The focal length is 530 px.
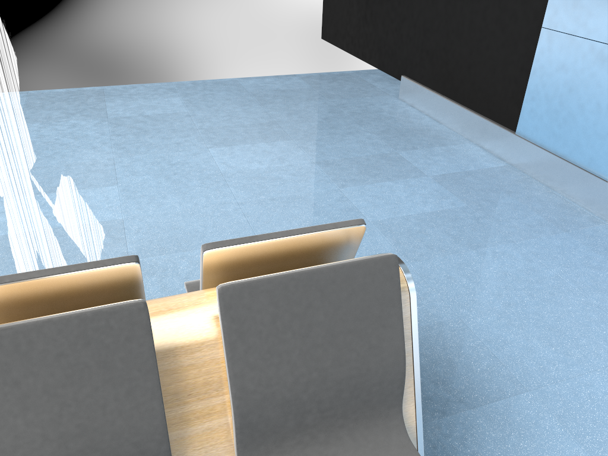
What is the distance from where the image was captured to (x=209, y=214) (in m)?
3.38

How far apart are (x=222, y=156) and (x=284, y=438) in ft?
10.0

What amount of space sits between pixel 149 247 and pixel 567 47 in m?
3.05

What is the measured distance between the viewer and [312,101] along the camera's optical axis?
550cm

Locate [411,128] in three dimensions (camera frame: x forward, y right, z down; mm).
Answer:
(4892, 1001, -924)

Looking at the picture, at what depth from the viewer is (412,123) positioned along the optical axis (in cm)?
501

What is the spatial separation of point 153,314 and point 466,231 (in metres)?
2.42

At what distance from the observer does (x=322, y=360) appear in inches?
54.1

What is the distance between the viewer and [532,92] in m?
3.94

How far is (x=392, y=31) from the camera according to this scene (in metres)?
6.33

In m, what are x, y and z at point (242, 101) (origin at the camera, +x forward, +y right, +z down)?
(5.44, -0.64, -1.31)

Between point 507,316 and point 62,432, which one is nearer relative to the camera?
point 62,432

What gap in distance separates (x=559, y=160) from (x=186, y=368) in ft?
10.9

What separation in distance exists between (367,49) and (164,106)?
306 cm

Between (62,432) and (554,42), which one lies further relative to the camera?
(554,42)

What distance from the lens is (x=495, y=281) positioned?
2.84m

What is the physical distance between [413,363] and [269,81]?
5093 mm

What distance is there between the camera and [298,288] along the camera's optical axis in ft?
4.35

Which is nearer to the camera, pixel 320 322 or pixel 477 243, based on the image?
pixel 320 322

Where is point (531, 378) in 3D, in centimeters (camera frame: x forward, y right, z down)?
(225, 97, 64)

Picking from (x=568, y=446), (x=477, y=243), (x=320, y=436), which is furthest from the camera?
(x=477, y=243)

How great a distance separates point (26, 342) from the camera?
1.13 m

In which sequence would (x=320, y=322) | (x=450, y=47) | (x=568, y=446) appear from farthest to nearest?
(x=450, y=47) → (x=568, y=446) → (x=320, y=322)
